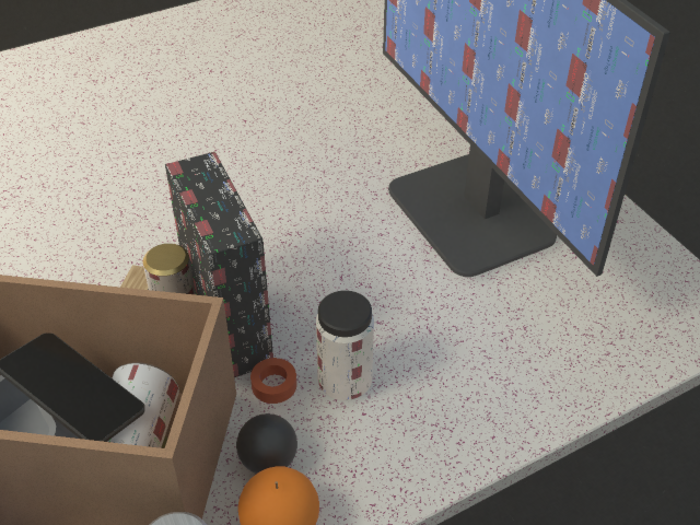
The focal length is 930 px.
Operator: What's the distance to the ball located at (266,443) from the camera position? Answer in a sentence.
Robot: The ball located at (266,443) appears at a camera distance of 991 millimeters.
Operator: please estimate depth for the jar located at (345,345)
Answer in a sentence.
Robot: From the viewpoint of this photo, the jar located at (345,345) is 1026 millimeters away.
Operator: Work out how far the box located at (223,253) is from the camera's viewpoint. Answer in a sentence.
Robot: The scene depth at the box located at (223,253) is 981 millimeters.
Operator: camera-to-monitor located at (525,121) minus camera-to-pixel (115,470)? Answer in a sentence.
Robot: In this image, the monitor located at (525,121) is behind pixel (115,470) by roughly 236 millimeters.
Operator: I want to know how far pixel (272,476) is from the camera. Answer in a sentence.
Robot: The distance from the camera to pixel (272,476) is 947 millimeters.
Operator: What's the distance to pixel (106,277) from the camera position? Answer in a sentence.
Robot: The photo places pixel (106,277) at a depth of 1247 millimeters.
